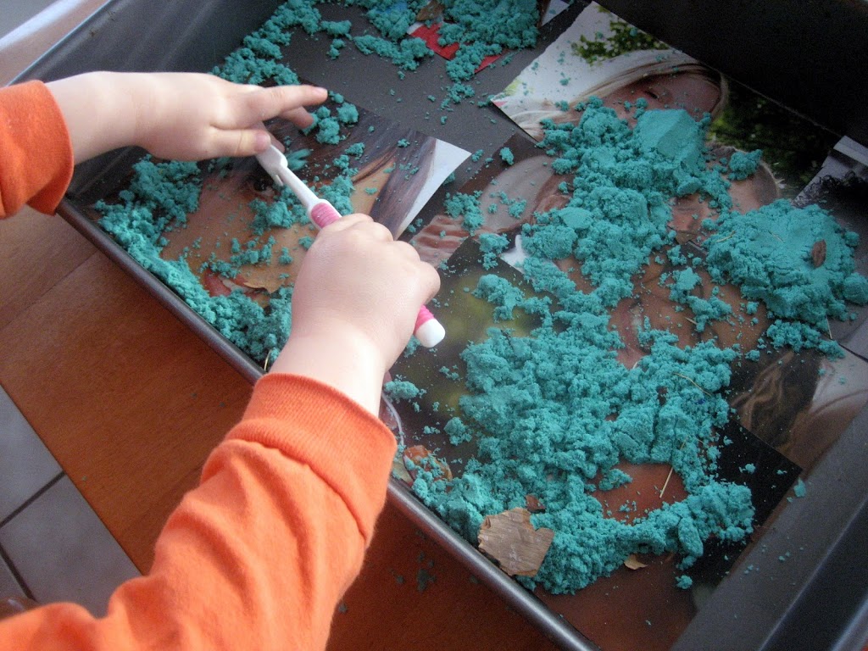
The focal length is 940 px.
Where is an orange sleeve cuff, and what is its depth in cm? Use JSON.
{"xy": [324, 439], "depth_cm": 40.4}
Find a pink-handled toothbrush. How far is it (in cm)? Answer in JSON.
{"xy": [329, 216], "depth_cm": 52.1}
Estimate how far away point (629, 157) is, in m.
0.562
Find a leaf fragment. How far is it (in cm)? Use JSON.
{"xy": [514, 542], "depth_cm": 47.4}
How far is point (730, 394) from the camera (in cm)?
51.0
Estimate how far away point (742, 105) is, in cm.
57.8
